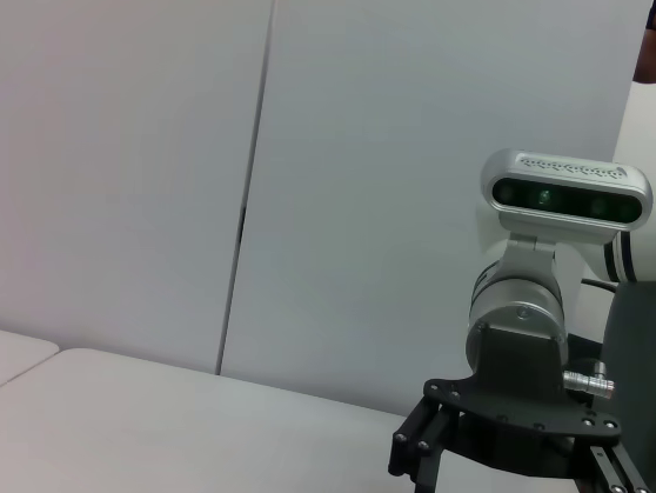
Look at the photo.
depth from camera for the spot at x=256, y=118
Relative to the camera, the spot at x=256, y=118 sits at a depth of 31.4 inches.
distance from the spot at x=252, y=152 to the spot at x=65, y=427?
A straight line from the spot at x=252, y=152 to the spot at x=65, y=427 would be 13.5 inches long.
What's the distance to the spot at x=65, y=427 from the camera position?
The camera is separated from the spot at x=65, y=427 by 26.0 inches.
